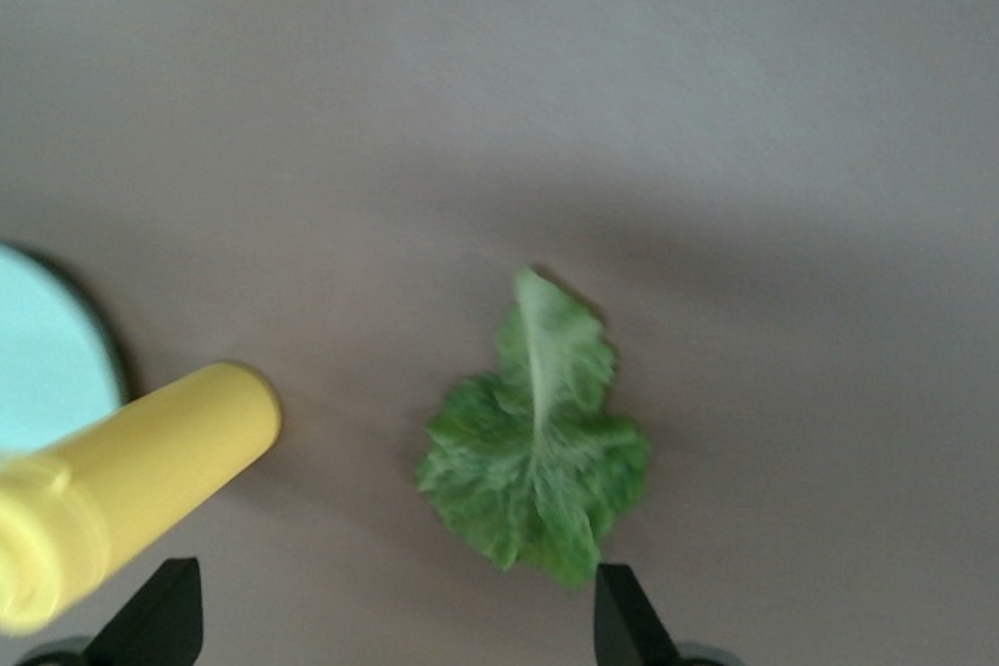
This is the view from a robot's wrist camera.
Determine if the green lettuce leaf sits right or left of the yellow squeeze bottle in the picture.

right

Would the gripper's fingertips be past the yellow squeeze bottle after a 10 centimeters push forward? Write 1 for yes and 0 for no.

1

